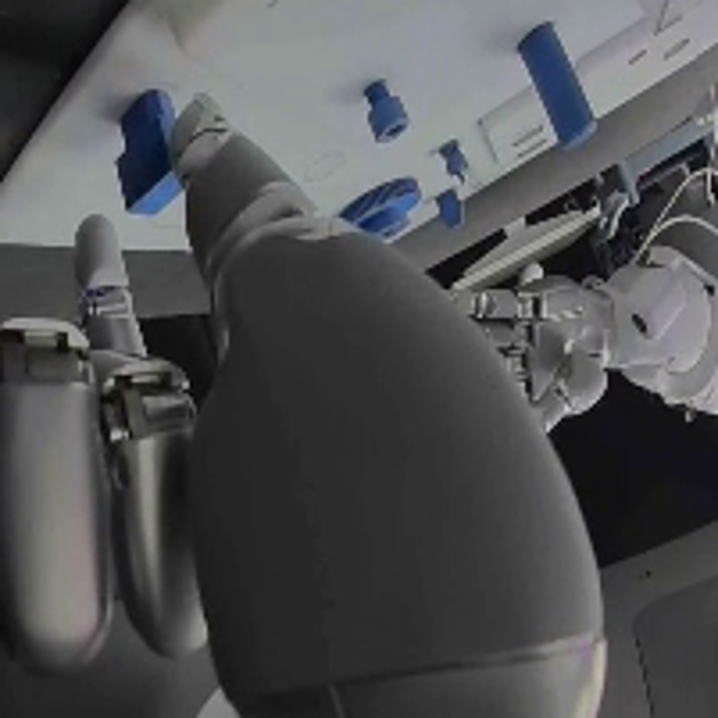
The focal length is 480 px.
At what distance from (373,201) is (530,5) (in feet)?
0.53

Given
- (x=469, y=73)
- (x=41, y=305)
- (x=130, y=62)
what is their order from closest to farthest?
1. (x=130, y=62)
2. (x=469, y=73)
3. (x=41, y=305)

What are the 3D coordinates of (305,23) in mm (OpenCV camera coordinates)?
(-10, -66, 107)

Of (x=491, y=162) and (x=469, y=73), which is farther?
(x=491, y=162)

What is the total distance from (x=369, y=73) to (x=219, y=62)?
0.186 ft

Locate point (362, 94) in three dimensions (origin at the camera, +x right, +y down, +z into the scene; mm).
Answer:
(4, -71, 155)

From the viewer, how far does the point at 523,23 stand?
0.519ft

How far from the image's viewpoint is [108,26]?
10.0cm

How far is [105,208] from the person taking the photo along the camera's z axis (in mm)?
165

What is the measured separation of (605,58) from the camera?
25.0 cm

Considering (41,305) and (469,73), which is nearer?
(469,73)

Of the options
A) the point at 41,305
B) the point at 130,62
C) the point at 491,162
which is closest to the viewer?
the point at 130,62

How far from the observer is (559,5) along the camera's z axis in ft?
0.52

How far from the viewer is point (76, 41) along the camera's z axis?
9.8 centimetres

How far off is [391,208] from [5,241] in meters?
0.23

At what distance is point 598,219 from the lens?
1.54m

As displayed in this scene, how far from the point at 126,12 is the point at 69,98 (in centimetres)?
2.8

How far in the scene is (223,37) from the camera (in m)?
0.10

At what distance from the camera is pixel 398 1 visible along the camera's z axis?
117 mm

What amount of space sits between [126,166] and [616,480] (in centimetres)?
318.7

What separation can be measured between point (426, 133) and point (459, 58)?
0.09 m

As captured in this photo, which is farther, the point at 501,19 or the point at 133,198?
the point at 501,19

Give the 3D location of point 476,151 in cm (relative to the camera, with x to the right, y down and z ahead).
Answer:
(8.6, -11.1, 32.3)
